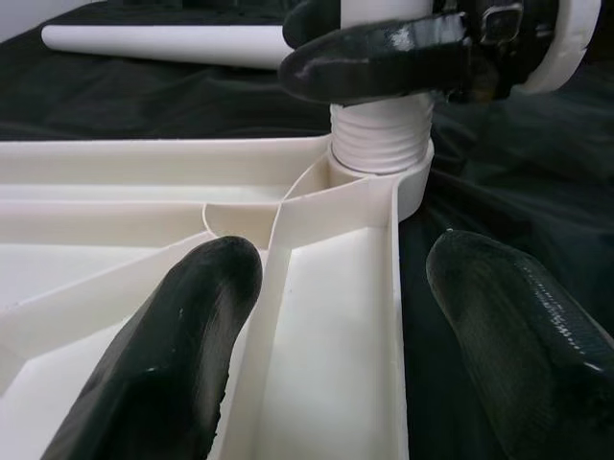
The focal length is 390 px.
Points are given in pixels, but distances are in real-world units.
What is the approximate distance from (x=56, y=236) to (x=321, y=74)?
185 millimetres

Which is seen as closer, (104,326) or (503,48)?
(503,48)

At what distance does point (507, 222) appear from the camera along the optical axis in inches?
8.20

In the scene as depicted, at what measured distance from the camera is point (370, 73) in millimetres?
131

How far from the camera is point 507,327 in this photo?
68 millimetres

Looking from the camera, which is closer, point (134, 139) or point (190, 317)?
point (190, 317)

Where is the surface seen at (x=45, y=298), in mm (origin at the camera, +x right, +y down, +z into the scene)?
(-124, 32, 178)

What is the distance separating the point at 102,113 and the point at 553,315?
1.262ft

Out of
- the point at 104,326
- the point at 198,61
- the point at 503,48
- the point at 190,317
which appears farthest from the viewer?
the point at 198,61

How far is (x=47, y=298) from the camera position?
0.583 ft

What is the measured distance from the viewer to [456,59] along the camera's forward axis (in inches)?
5.12

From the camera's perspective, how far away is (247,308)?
9.3 cm

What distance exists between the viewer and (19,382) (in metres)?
0.165

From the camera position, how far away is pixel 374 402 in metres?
0.142

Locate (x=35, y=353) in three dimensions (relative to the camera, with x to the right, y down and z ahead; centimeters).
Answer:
(-12.6, 5.6, 17.5)

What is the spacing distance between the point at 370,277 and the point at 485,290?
0.367ft

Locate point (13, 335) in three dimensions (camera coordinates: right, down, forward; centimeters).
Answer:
(-13.5, 4.8, 17.3)

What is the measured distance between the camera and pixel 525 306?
0.065 metres

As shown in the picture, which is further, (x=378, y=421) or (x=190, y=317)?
(x=378, y=421)

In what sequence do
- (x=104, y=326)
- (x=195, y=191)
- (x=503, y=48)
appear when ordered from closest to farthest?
(x=503, y=48)
(x=104, y=326)
(x=195, y=191)

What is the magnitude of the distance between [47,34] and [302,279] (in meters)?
0.490

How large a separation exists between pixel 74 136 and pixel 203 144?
0.556 feet

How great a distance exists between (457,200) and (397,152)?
0.063 metres
